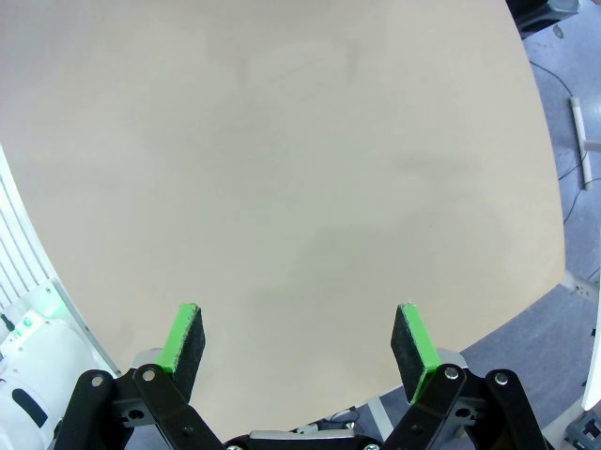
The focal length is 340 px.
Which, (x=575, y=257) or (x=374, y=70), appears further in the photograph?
(x=575, y=257)

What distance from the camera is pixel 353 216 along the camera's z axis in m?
0.33

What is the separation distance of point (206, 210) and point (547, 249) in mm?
434

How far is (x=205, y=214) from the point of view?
1.006 feet

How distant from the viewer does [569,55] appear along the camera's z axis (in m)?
1.20

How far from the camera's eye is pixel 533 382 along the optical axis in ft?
5.52

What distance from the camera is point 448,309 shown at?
0.37 metres

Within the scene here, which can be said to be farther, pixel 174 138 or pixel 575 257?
pixel 575 257

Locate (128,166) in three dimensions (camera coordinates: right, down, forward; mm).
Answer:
(-163, -62, 285)

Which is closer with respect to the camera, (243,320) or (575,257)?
(243,320)

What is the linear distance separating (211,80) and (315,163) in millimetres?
124

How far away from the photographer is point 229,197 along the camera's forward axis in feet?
1.00

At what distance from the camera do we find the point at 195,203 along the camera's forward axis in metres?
0.30

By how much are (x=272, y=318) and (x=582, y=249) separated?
2.00m

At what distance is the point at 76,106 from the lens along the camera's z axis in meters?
0.26

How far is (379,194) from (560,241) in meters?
0.30

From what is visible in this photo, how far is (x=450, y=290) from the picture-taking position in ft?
1.20

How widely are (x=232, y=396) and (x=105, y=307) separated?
17.6 centimetres

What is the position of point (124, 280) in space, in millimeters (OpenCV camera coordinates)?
(-181, 50, 310)

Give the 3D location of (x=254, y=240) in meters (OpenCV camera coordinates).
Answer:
(-0.046, 0.008, 0.319)

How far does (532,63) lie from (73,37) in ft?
5.65
